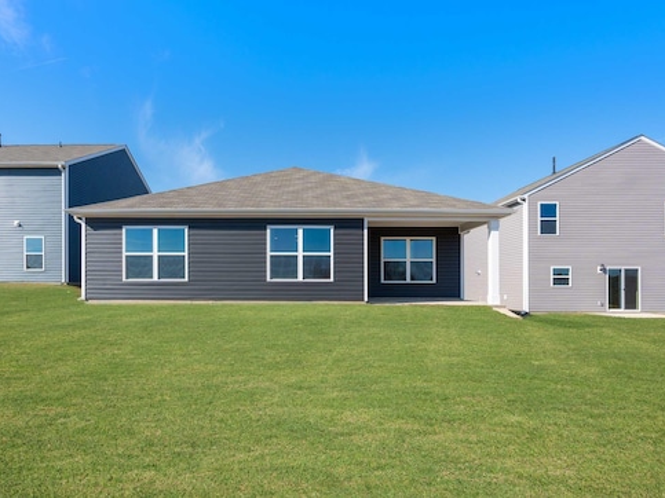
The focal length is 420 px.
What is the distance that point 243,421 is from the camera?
13.7 ft

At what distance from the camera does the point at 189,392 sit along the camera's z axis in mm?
5008

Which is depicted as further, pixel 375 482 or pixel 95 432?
pixel 95 432

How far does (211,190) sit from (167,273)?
11.1 feet

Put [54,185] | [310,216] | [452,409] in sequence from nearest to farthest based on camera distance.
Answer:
[452,409] < [310,216] < [54,185]

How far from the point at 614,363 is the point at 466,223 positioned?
27.7 ft

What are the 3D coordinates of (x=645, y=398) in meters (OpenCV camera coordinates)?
(3.76, 1.81, 5.32)

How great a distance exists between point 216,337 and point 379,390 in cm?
399

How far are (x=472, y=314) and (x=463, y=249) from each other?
17.4 ft

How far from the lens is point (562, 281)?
18.6 m

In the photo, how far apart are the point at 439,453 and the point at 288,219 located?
33.4ft

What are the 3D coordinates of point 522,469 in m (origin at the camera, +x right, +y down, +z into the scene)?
(1.49, 1.75, 3.42)

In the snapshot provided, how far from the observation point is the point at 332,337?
27.3 feet

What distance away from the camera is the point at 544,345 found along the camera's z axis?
26.7ft

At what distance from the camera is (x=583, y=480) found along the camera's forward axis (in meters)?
3.29

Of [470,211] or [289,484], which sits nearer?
[289,484]

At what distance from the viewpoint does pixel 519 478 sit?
10.8 ft

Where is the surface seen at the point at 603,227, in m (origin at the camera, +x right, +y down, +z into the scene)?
(11.42, -0.90, 18.53)

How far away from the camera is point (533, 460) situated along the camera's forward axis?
3.59m

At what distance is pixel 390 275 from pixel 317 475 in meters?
13.4

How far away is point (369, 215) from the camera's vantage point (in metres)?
13.2

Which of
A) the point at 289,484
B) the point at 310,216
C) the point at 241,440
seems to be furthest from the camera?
the point at 310,216

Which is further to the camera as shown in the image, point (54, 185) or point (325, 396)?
point (54, 185)
